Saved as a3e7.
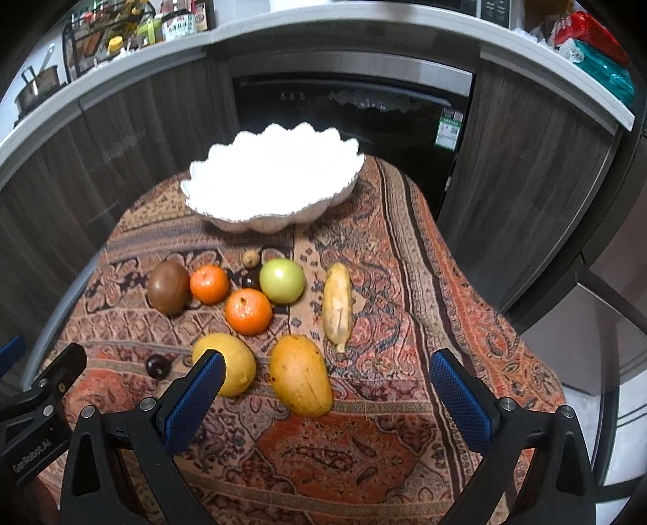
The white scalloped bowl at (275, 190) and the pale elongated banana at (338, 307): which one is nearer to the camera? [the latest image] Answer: The pale elongated banana.
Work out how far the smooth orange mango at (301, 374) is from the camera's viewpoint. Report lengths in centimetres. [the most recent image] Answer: 19.0 centimeters.
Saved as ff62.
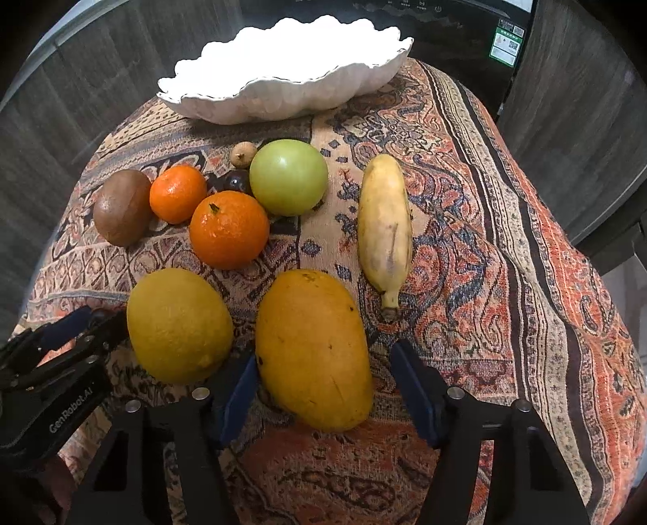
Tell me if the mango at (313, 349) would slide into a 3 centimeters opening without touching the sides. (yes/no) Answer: No.
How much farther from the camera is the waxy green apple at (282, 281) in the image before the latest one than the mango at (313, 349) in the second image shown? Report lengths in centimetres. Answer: 15.4 centimeters.
